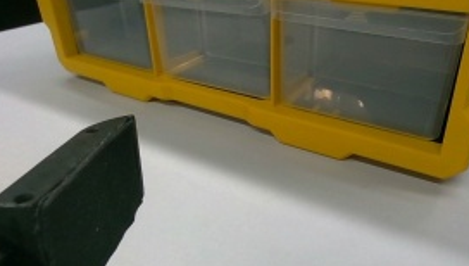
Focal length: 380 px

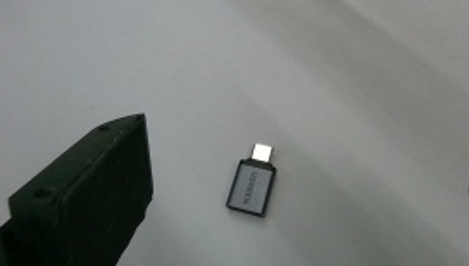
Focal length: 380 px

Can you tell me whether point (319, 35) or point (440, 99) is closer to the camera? Point (440, 99)
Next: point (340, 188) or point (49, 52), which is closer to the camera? Point (340, 188)
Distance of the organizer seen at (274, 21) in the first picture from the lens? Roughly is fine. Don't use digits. Twenty-five centimetres
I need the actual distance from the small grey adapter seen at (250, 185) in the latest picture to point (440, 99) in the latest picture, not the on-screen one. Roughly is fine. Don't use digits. Eight centimetres
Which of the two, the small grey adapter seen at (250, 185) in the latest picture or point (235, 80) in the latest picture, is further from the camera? Point (235, 80) in the latest picture
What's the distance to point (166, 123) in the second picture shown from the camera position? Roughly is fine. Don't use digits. Sixteen centimetres
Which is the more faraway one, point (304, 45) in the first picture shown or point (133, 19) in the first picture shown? Point (133, 19) in the first picture shown
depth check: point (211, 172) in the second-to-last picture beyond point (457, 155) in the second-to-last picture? Yes
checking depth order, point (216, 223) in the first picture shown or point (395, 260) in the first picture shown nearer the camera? Point (395, 260) in the first picture shown
